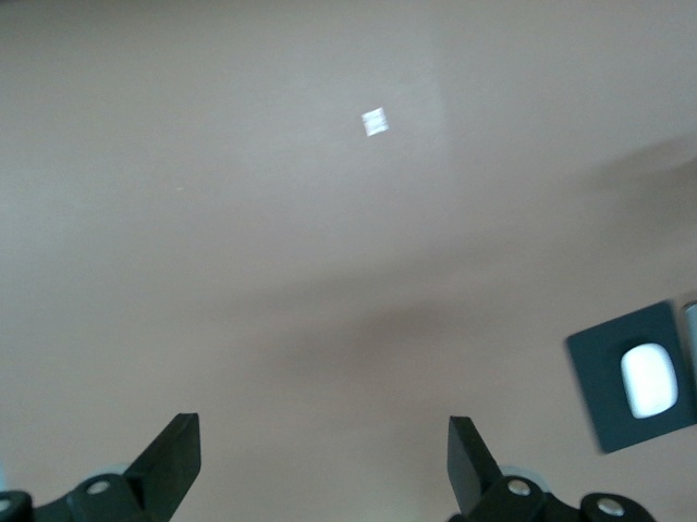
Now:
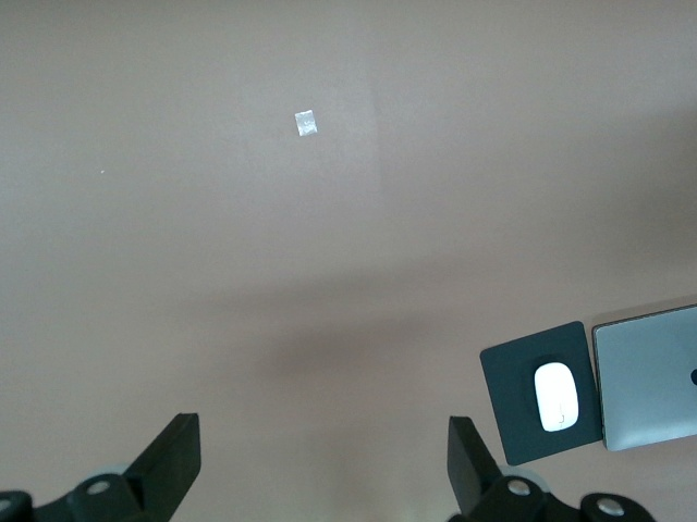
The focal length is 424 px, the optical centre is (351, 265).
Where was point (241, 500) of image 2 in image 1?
[332, 501]
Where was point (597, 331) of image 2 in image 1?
[688, 309]
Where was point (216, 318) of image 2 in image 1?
[297, 323]
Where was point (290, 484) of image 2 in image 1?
[379, 483]
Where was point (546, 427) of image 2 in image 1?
[639, 413]
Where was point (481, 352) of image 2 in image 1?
[567, 338]
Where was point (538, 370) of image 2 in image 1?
[630, 353]
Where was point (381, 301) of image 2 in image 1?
[461, 295]
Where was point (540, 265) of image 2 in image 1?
[624, 245]
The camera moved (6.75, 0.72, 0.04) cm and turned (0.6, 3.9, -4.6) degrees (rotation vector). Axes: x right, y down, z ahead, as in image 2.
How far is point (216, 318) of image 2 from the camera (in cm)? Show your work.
Match in image 1: (297, 323)
Lens distortion: small
Without the rotation = (297, 323) rotated by (-0.6, -3.9, 4.6) degrees = (263, 322)
Shift in x = 263 − 216 = 47 px
Pixels from centre = 263 − 351 = -88 px
Depth = (focal length × move right − pixels from centre × move ahead) ÷ shift = (424 × 6.75 − (-88) × 0.04) ÷ 47 = (2862 − (-3.52)) ÷ 47 = 2865.52 ÷ 47 = 61.0 cm
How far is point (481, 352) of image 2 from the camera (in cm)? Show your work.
Match in image 1: (567, 338)
Lens distortion: small
Without the rotation = (567, 338) rotated by (-0.6, -3.9, 4.6) degrees = (526, 356)
Shift in x = 526 − 481 = 45 px
Pixels from centre = 526 − 351 = 175 px
Depth = (focal length × move right − pixels from centre × move ahead) ÷ shift = (424 × 6.75 − 175 × 0.04) ÷ 45 = (2862 − 7) ÷ 45 = 2855 ÷ 45 = 63.4 cm
